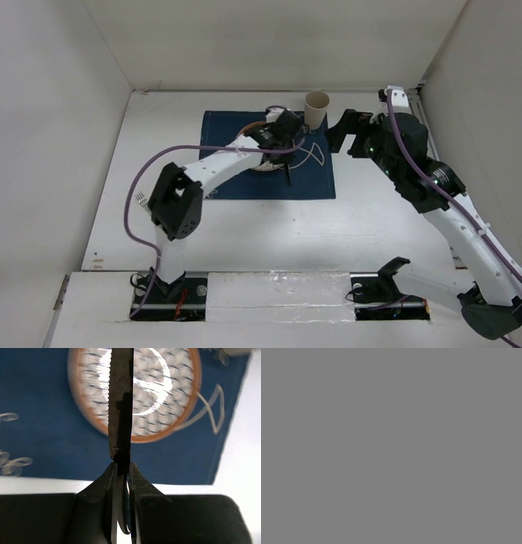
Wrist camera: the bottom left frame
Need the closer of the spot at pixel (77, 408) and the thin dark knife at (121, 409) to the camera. The thin dark knife at (121, 409)
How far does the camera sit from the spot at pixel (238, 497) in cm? 42.6 cm
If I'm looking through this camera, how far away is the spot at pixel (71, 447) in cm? 27.0 cm
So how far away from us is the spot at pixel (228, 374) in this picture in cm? 32.4 cm
